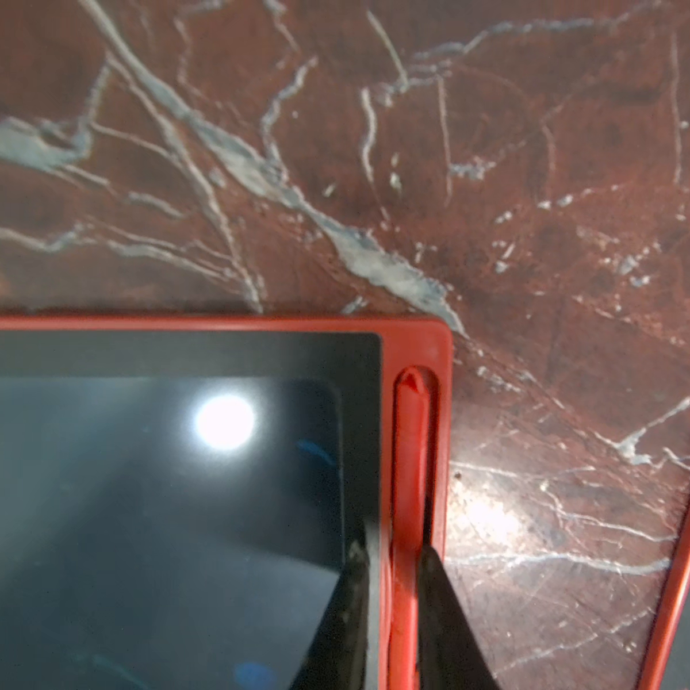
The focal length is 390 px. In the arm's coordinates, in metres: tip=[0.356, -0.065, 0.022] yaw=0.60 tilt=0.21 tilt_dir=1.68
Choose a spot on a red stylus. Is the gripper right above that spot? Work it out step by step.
Red stylus: at (410, 478)
Spot straight below the gripper: (390, 556)
Gap right in the picture ≈ 0.004 m
Gap up in the picture ≈ 0.022 m
Picture right, in the arm's axes = (cos(yaw), sin(yaw)) = (cos(0.60), sin(0.60)) = (0.825, 0.565)
Picture up, in the arm's axes = (-sin(yaw), cos(yaw)) = (-0.565, 0.825)
Move = gap right * picture right + gap up * picture up = 0.004 * (0.825, 0.565) + 0.022 * (-0.565, 0.825) = (-0.009, 0.020) m
Target = tip + move = (0.356, -0.065) + (-0.009, 0.020) = (0.347, -0.045) m
Length of the move = sqrt((-0.009)^2 + 0.020^2) = 0.022 m
Lined up (within 0.02 m)? 0.022 >= 0.02, so no
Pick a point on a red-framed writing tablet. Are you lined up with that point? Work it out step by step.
Red-framed writing tablet: at (78, 508)
Spot straight below the gripper: (390, 556)
Gap right in the picture ≈ -0.072 m
Gap up in the picture ≈ 0.018 m
Picture right, in the arm's axes = (cos(yaw), sin(yaw)) = (cos(0.60), sin(0.60)) = (0.825, 0.565)
Picture up, in the arm's axes = (-sin(yaw), cos(yaw)) = (-0.565, 0.825)
Move = gap right * picture right + gap up * picture up = -0.072 * (0.825, 0.565) + 0.018 * (-0.565, 0.825) = (-0.070, -0.026) m
Target = tip + move = (0.356, -0.065) + (-0.070, -0.026) = (0.286, -0.091) m
Length of the move = sqrt((-0.070)^2 + (-0.026)^2) = 0.075 m
Lined up (within 0.02 m)? 0.075 >= 0.02, so no
